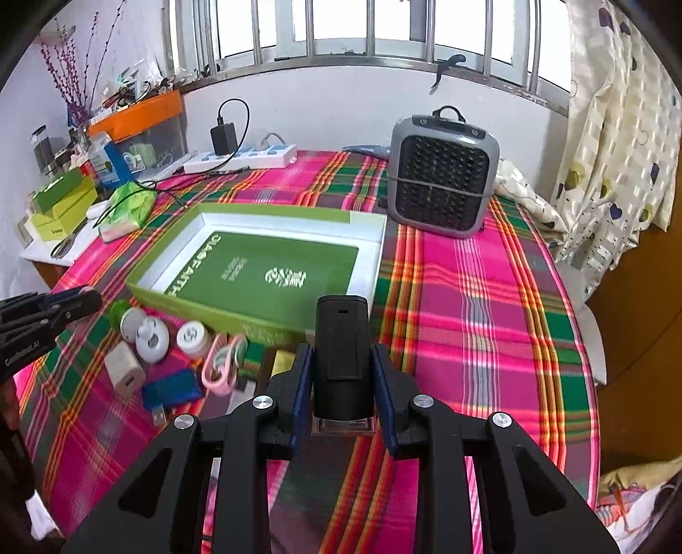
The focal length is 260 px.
Operator: Guess how far pixel [327, 97] is from the lens. A rough figure will do. Don't use digits.
Robot: fifty centimetres
Operator: Which of pixel [562, 258] and pixel [446, 331] is at the front, depth-wise?
Robot: pixel [446, 331]
Operator: What distance separates pixel [408, 381] from the camera? A rough figure will do. Don't use digits.
Robot: nine centimetres
Operator: Using depth, how far is pixel [408, 381] from pixel [354, 452]? A rough figure will do. Don't use digits.
Robot: nine centimetres
